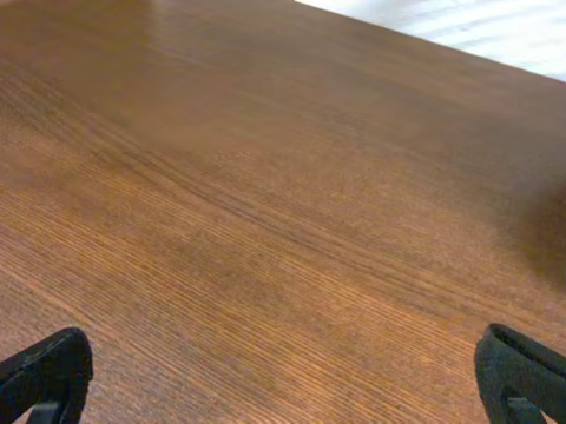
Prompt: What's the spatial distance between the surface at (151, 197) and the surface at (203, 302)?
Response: 9.3cm

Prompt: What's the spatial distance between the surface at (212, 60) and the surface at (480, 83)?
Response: 31.1cm

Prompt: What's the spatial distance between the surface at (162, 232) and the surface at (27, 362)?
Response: 17.9cm

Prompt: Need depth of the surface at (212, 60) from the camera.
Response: 41.5cm

